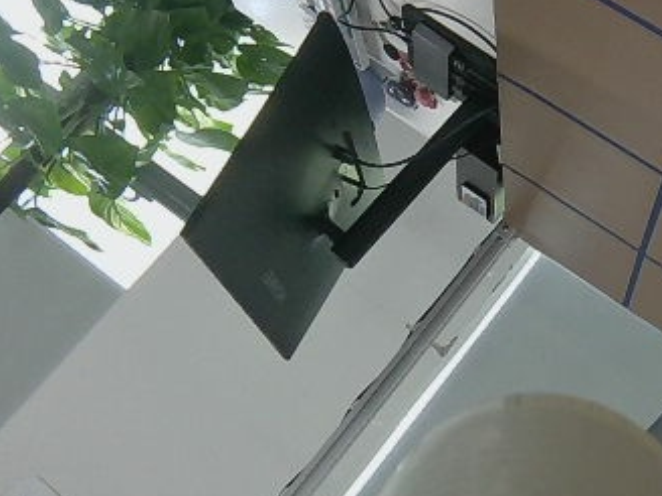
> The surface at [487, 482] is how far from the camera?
0.13m
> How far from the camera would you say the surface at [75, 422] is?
2.74m
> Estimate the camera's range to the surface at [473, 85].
1.31m
